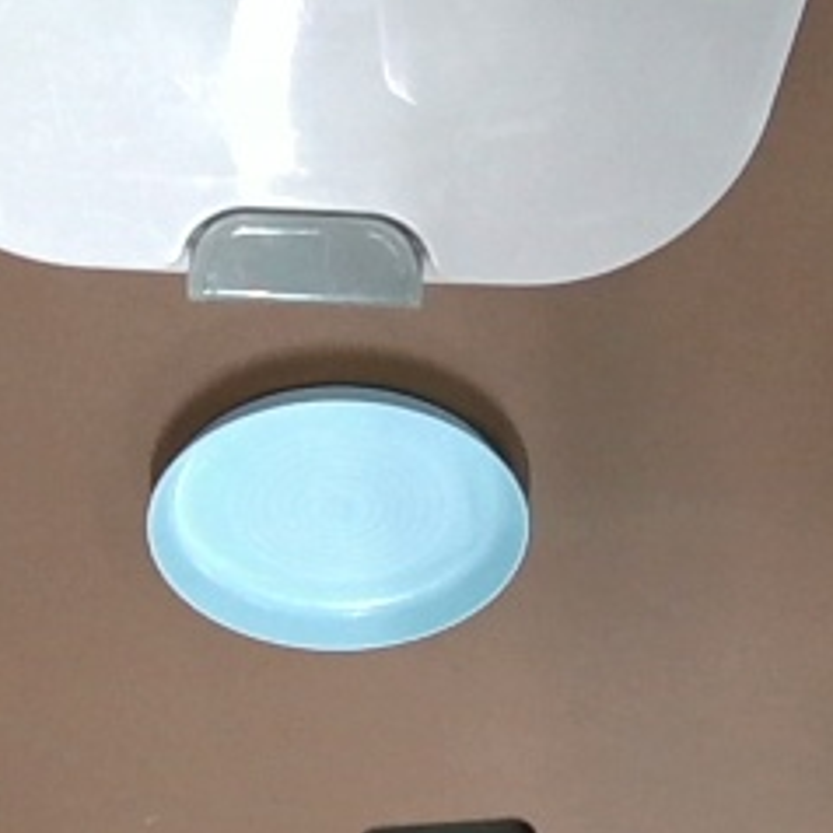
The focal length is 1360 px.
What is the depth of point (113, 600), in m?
0.72
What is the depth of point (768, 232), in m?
0.57
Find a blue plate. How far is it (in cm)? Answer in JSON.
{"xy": [337, 519], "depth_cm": 68.0}
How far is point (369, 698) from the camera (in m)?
0.81
